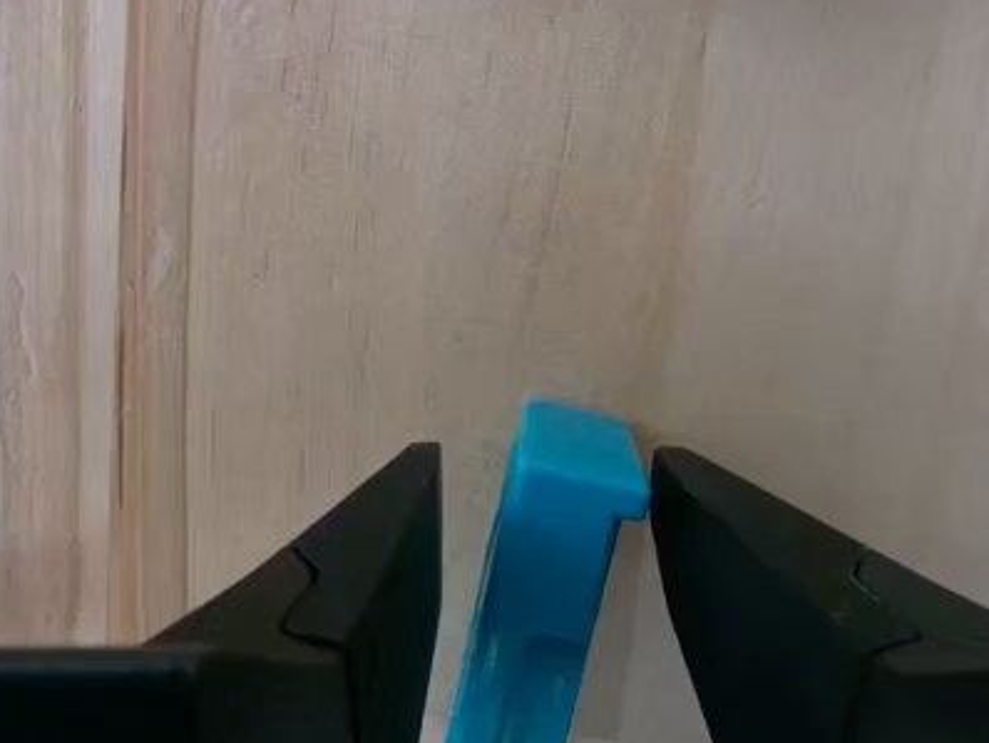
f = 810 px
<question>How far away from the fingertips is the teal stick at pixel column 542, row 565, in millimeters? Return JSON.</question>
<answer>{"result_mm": 19}</answer>
